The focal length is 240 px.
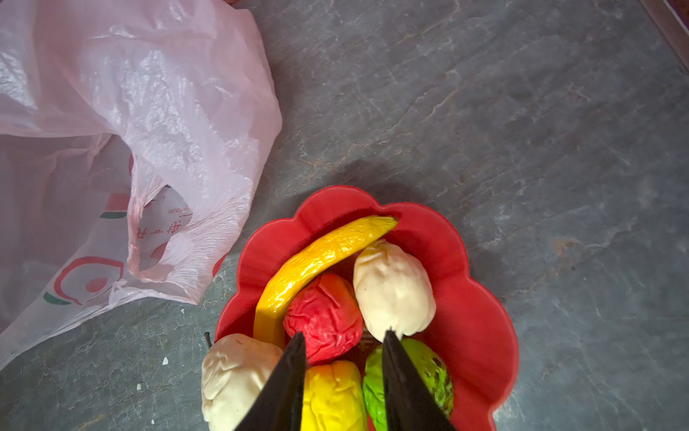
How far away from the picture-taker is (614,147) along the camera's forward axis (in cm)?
22.0

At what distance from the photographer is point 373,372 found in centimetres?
18.7

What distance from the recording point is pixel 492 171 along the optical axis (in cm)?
24.4

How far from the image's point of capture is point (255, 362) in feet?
0.599

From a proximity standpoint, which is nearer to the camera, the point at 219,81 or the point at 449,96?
the point at 219,81

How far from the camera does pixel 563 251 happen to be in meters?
0.216

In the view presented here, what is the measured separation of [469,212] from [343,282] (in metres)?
0.141

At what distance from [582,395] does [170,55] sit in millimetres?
442

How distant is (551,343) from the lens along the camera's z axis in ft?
0.677

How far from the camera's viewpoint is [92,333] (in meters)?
0.341

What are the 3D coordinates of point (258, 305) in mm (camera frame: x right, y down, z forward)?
(-79, 86, 233)

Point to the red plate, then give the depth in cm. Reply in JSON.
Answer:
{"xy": [481, 305], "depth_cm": 18.8}

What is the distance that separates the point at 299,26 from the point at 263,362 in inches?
15.35

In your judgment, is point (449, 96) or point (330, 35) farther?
point (330, 35)

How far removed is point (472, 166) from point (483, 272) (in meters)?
0.100

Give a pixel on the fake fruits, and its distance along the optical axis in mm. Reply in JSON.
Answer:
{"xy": [324, 317], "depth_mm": 196}

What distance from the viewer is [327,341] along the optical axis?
193 millimetres

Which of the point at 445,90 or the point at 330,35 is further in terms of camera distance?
the point at 330,35

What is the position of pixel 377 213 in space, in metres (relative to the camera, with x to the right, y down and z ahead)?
(0.034, 0.003, 0.219)
